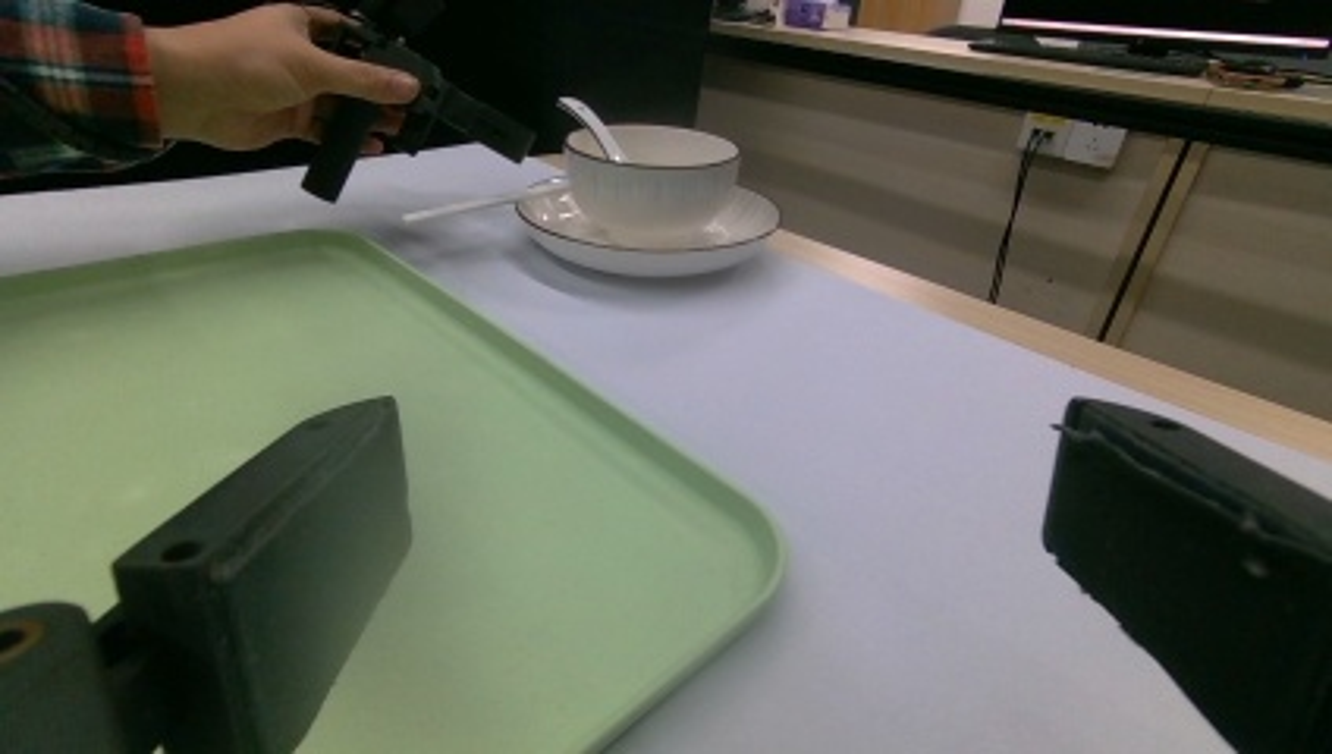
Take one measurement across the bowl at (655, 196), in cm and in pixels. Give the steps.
Actual size ~ 10.1 cm
Edges: (570, 183), (733, 183)
Size in pixels = 733 - 570 = 163 px
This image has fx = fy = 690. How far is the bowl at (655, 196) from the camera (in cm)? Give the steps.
Distance = focal length * actual size / size in pixels = 690 * 10.1 / 163 = 42.8 cm
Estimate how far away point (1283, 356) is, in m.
1.201
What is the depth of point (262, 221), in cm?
47.3
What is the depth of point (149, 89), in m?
0.333
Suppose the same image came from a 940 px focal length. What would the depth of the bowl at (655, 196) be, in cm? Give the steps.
Distance = focal length * actual size / size in pixels = 940 * 10.1 / 163 = 58.2 cm
